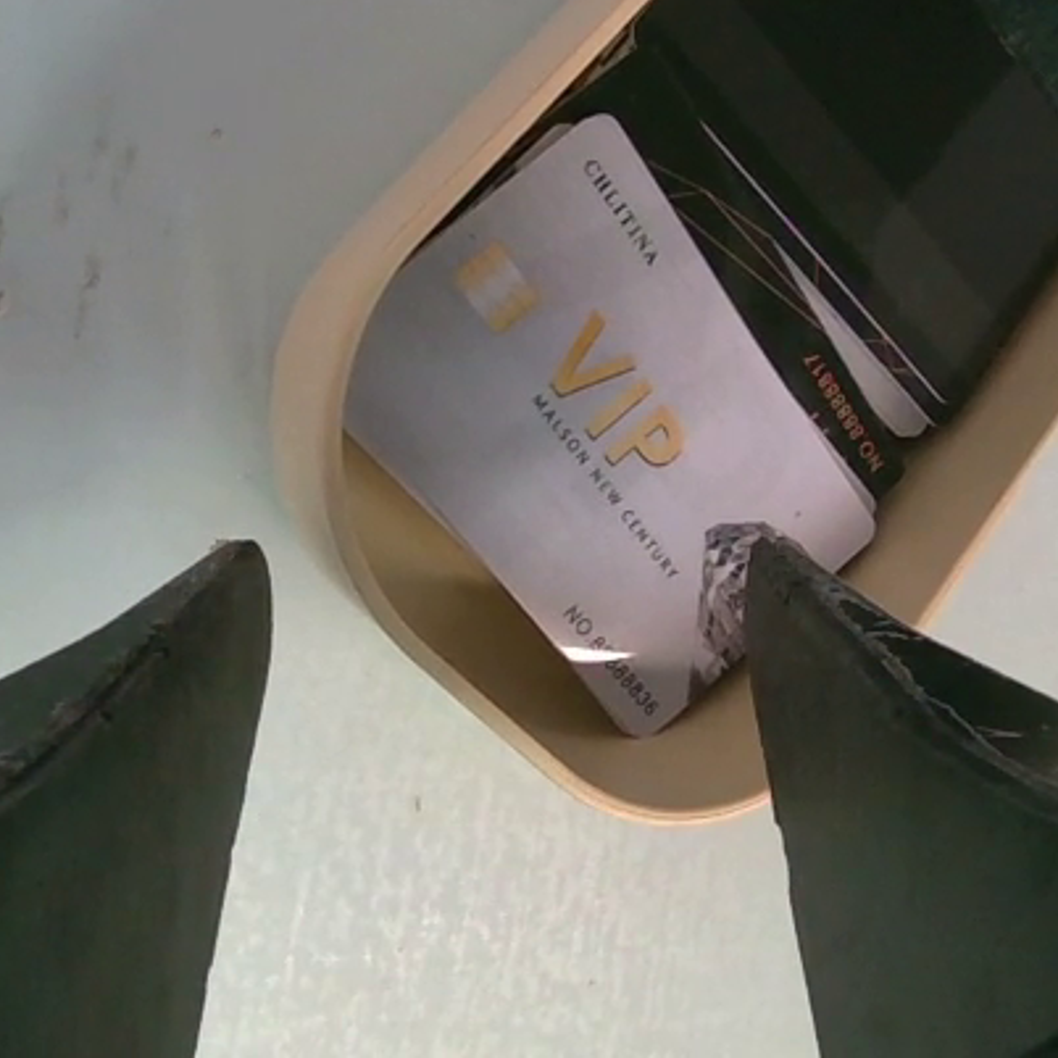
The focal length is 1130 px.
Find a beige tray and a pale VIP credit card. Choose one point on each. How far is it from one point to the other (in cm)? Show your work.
Beige tray: at (685, 775), depth ≈ 17.1 cm
Pale VIP credit card: at (577, 411), depth ≈ 16.9 cm
Offset in the image plane ≈ 5.7 cm
Depth offset = 17.1 - 16.9 = 0.2 cm
Straight-line distance = √(offset in the image plane² + depth offset²) = √(5.7² + 0.2²) = 5.7 cm
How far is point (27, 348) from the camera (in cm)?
16.0
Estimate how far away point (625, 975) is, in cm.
21.1
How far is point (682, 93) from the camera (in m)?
0.167
